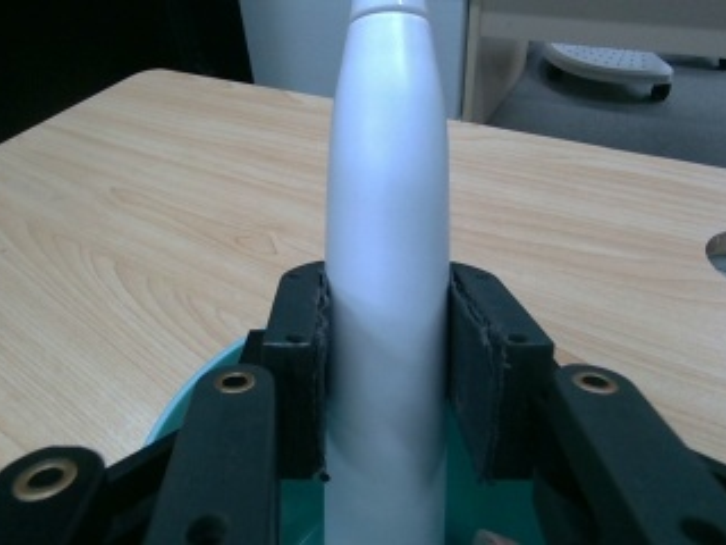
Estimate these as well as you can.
pixel (702, 316) vs the white handle at (389, 228) nearer	the white handle at (389, 228)
Euclidean the white handle at (389, 228)–pixel (715, 448)	18 cm
sensor-to-pixel (572, 291) distance	25 cm
